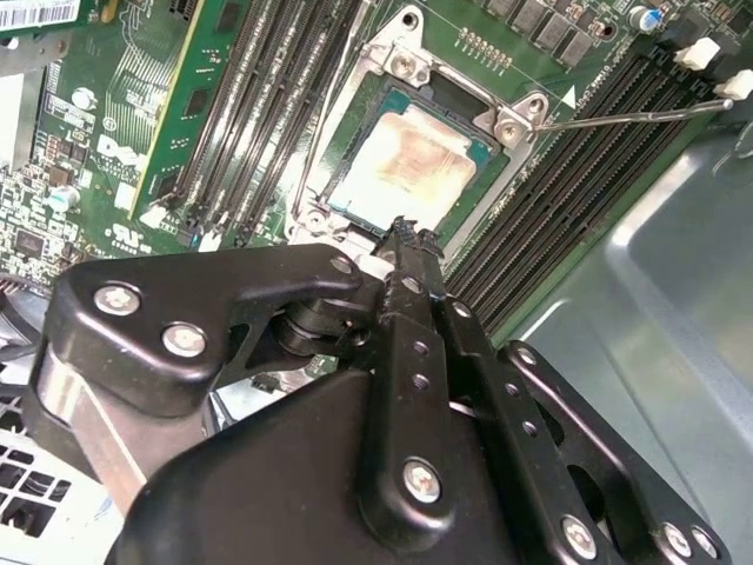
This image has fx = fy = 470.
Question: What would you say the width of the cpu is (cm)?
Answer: 4.4

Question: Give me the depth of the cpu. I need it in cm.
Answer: 17.9

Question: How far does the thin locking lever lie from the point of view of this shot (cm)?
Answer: 17.0

